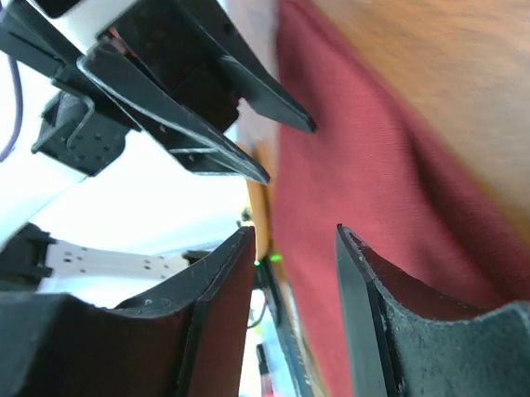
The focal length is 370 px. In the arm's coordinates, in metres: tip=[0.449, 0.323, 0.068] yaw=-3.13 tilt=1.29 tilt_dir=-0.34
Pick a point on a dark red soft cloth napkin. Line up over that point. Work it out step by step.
Dark red soft cloth napkin: pixel (374, 173)
Going straight down, the gripper lands at: (401, 209)
Error right in the image ≈ -0.027 m
Error up in the image ≈ 0.004 m
Image right, in the arm's axes = (cos(yaw), sin(yaw)) = (cos(-3.13), sin(-3.13)) = (-1.000, -0.012)
Image up, in the arm's axes = (-sin(yaw), cos(yaw)) = (0.012, -1.000)
Move = error right · image right + error up · image up = -0.027 · (-1.000, -0.012) + 0.004 · (0.012, -1.000) = (0.027, -0.004) m
Goal = tip + move = (0.449, 0.323) + (0.027, -0.004) = (0.476, 0.319) m
Length of the move = √(0.027² + (-0.004)²) = 0.027 m
Lined up to begin with (within 0.02 m)? 0.027 ≥ 0.02, so no
